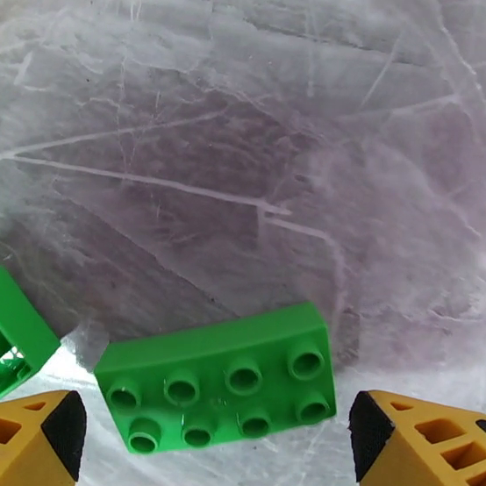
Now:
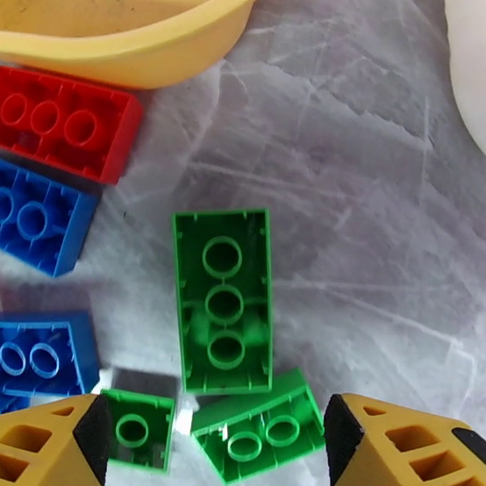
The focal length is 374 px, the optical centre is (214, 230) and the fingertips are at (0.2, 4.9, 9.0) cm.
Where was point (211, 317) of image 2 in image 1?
out of view
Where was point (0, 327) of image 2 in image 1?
out of view
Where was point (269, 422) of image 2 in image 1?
out of view
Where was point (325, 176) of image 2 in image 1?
[2, 33]
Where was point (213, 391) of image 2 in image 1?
out of view
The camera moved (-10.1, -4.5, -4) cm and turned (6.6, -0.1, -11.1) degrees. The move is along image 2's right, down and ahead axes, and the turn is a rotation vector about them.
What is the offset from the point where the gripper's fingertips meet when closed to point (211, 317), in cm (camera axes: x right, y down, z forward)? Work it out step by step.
Match in image 1: out of view, so can't triangulate
Estimated depth ≈ 12.1 cm
Right of the camera = (x - centre x) · depth / focal length = (211 - 214) · 12.1 / 374 = -0.1 cm
Down from the camera = (y - centre y) · depth / focal length = (317 - 230) · 12.1 / 374 = 2.8 cm
Offset = (right, down, depth) - fingertips = (-0.1, 2.8, 12.1) - (0.2, 4.9, 9.0) = (-0.3, -2.1, 3.1) cm
Would the fingertips close on that exact spot? no
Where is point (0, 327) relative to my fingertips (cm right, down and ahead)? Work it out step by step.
Match in image 1: out of view, so can't triangulate
Estimated depth ≈ 12.8 cm
Right of the camera ≈ -8.8 cm
Down from the camera ≈ 4.0 cm
Offset = (right, down, depth) - fingertips = (-8.8, 4.0, 12.8) - (0.2, 4.9, 9.0) = (-9.0, -0.9, 3.8) cm
Would the fingertips close on that exact spot? no
